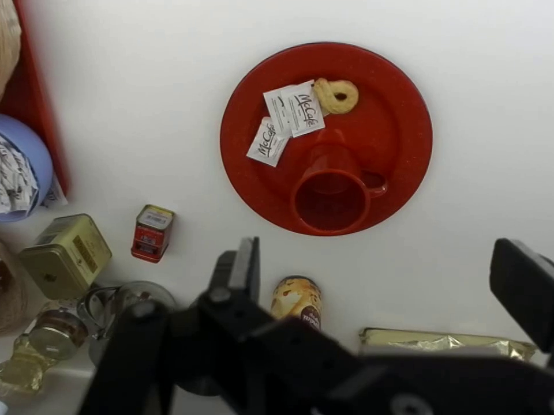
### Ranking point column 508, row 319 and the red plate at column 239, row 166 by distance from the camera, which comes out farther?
point column 508, row 319

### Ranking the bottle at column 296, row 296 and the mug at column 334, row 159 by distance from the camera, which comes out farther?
bottle

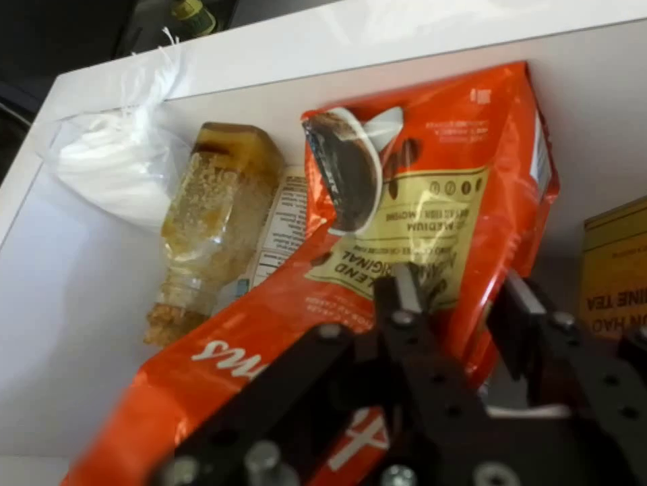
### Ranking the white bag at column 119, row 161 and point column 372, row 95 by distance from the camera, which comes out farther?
white bag at column 119, row 161

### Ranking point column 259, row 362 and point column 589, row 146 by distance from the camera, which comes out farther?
point column 589, row 146

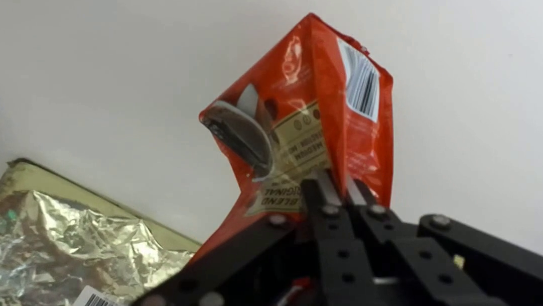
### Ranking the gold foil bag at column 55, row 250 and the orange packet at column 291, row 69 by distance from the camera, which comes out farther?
gold foil bag

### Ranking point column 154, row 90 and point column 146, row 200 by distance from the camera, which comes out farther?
point column 146, row 200

